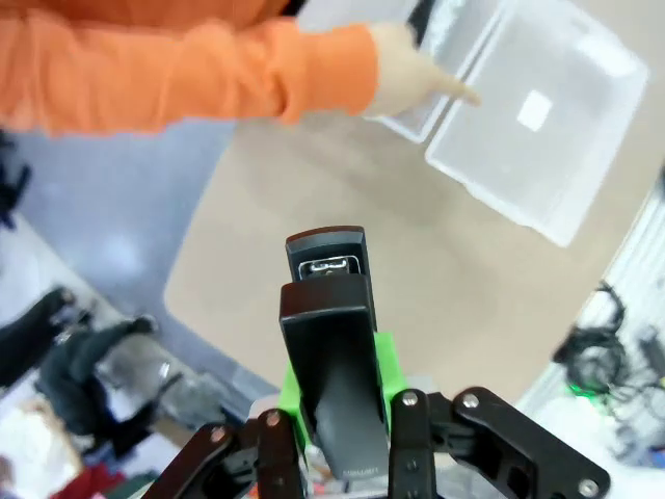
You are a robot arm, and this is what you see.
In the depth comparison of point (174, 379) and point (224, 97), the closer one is point (224, 97).
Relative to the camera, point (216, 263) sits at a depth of 547 mm.
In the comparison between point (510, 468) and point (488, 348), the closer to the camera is point (510, 468).
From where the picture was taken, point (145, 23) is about 377 mm away.
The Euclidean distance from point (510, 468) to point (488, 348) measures 498 mm.
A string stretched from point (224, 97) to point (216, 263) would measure 316 mm.
